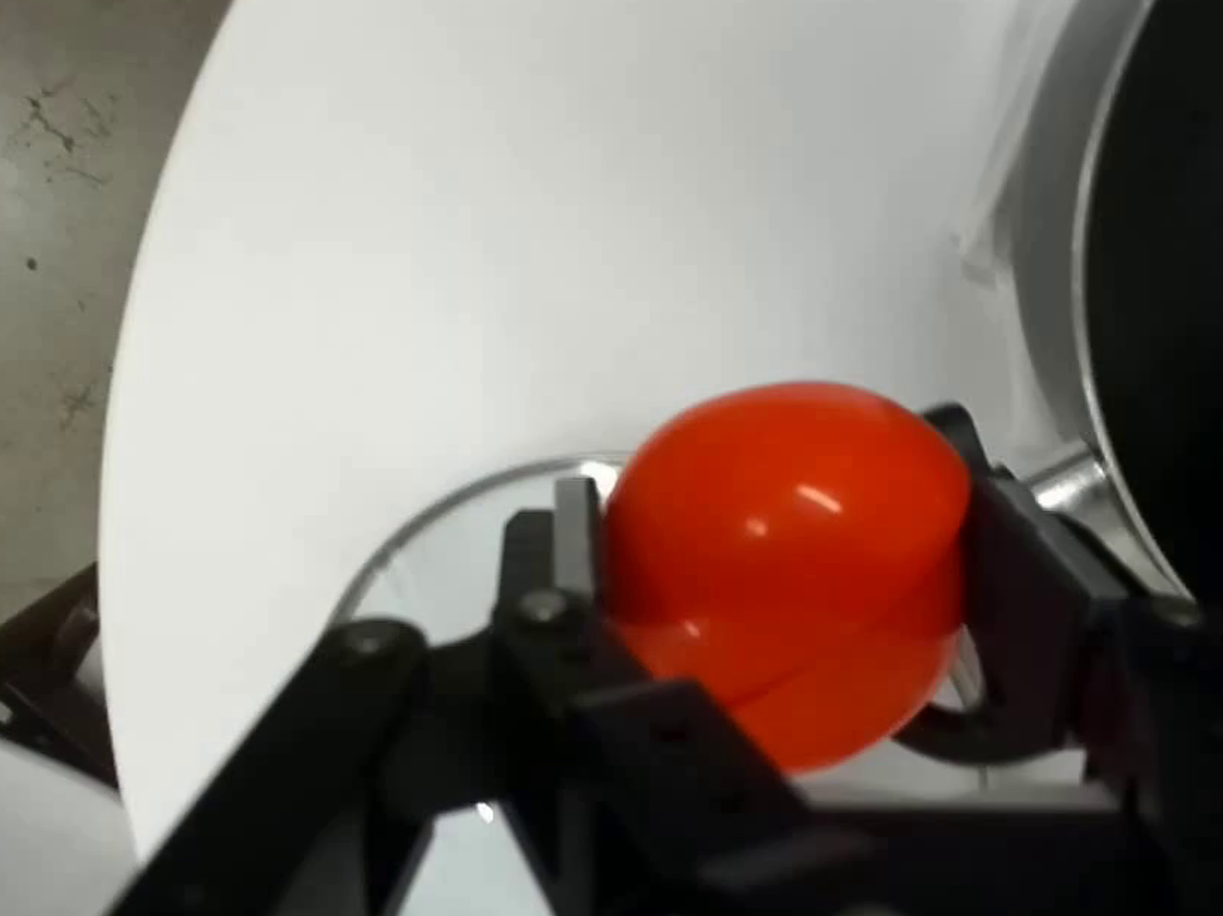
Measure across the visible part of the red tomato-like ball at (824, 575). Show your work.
Real span ≈ 5.3 cm
Endpoints: (647, 441), (943, 665)
Span in pixels = √((943 - 647)² + (665 - 441)²) = 371 px
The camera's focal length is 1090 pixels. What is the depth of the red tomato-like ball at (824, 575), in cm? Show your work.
Depth = focal length × real span / span in pixels = 1090 × 5.3 / 371 = 15.6 cm
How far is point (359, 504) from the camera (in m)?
0.398
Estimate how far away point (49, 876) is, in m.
0.660
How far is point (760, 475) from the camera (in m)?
0.152
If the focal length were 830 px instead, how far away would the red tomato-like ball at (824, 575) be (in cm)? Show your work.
Depth = focal length × real span / span in pixels = 830 × 5.3 / 371 = 11.9 cm
